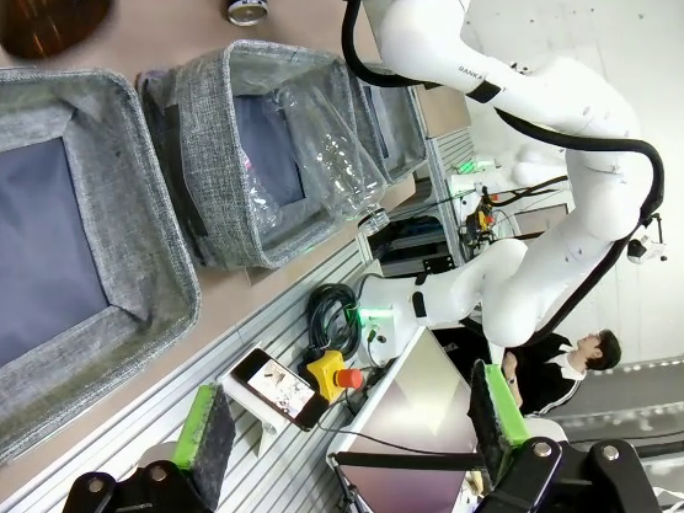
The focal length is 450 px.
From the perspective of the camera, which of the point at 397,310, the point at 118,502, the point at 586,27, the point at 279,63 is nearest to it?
the point at 118,502

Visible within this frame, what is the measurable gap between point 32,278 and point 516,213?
2763 mm

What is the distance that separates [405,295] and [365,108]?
43.0cm

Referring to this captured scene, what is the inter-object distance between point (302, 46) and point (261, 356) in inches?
20.79

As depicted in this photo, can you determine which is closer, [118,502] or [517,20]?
[118,502]

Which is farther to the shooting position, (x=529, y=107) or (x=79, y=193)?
(x=529, y=107)

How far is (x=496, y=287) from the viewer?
0.858 metres

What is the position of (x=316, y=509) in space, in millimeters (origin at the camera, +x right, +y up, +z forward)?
(-47, -492, 770)

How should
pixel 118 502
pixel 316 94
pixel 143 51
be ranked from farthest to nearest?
pixel 316 94 → pixel 143 51 → pixel 118 502

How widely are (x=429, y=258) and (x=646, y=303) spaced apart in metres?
2.117

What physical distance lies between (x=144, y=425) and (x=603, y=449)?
1.809ft

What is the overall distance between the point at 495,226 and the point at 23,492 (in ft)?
8.413

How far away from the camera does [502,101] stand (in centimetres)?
49.9

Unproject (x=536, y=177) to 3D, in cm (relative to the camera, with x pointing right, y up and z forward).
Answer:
(83.9, 34.2, 177.9)

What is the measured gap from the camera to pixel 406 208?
6.646ft

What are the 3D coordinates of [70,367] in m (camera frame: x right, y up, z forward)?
(-0.217, -0.088, 0.304)

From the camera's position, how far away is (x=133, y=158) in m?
0.337

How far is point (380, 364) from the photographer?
1023mm

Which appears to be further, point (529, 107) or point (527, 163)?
point (527, 163)

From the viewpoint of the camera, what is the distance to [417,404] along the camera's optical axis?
41.37 inches

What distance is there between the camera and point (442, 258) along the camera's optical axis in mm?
2184

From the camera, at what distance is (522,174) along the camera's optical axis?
1.787 m

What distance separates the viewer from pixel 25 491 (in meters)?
0.345
